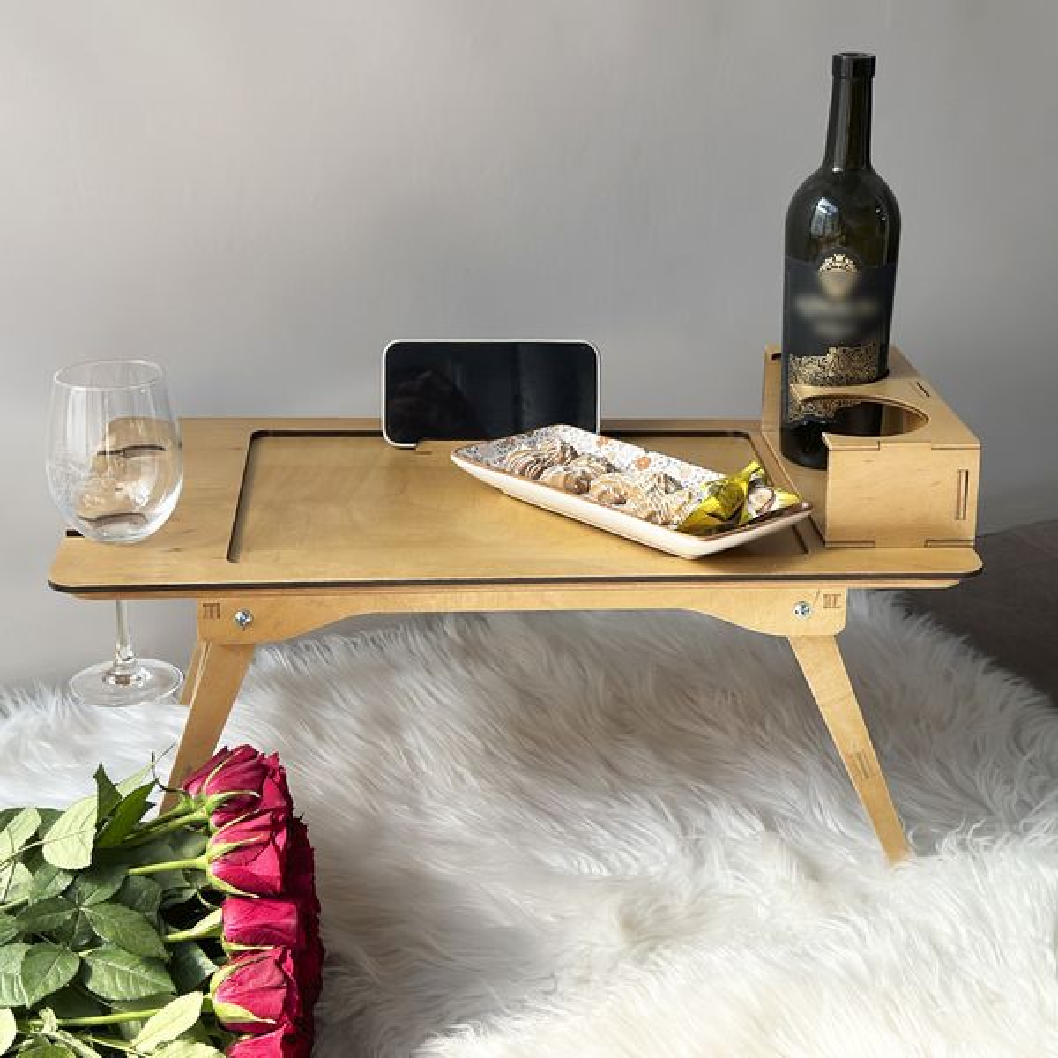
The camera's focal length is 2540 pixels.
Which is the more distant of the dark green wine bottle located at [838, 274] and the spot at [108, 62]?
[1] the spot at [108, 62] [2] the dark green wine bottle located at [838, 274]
1
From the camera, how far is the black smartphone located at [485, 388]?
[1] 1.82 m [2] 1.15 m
1
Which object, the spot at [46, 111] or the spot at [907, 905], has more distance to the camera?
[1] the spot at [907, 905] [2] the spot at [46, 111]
2
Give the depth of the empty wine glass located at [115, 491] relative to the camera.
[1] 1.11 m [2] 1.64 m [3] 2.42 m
2
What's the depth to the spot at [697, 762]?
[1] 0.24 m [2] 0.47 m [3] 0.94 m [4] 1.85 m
4
